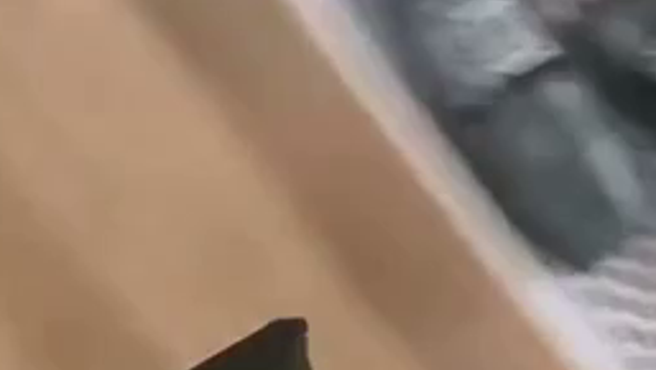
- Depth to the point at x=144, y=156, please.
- 262 mm.
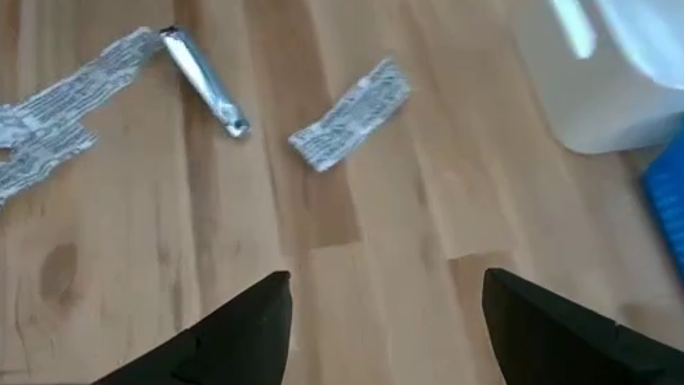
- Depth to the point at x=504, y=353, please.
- 92 mm.
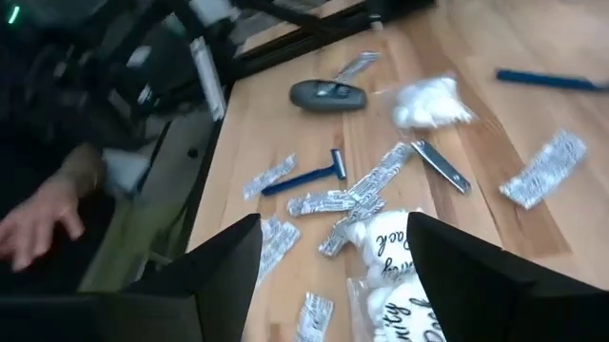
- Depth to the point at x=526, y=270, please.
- 64 mm.
